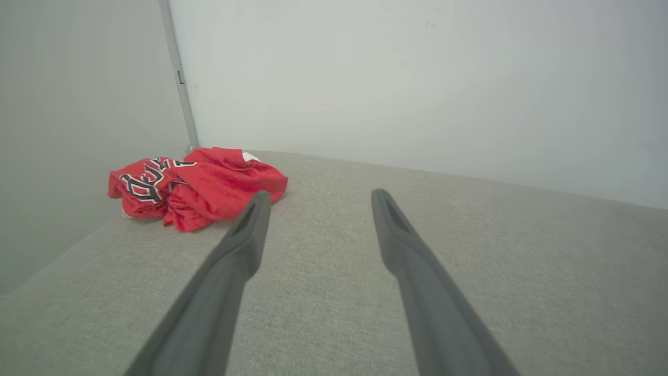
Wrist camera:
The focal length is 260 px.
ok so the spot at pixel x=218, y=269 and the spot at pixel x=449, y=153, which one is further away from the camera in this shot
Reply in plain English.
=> It's the spot at pixel x=449, y=153.
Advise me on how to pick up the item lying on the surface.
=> Pinch a raised fold of the soft fabric between the fingers and lift it gently.
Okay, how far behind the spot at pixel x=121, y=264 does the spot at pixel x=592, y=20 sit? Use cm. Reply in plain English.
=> The spot at pixel x=592, y=20 is farther by 21.0 centimeters.
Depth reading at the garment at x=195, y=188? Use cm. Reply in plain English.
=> I'd estimate 28.8 centimeters.
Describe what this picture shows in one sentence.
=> A crumpled red piece of fabric with dark, white-edged lettering lies on a grey surface near pale walls, with two grey gripper fingers in the foreground.
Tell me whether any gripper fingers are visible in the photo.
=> Yes, two of them.
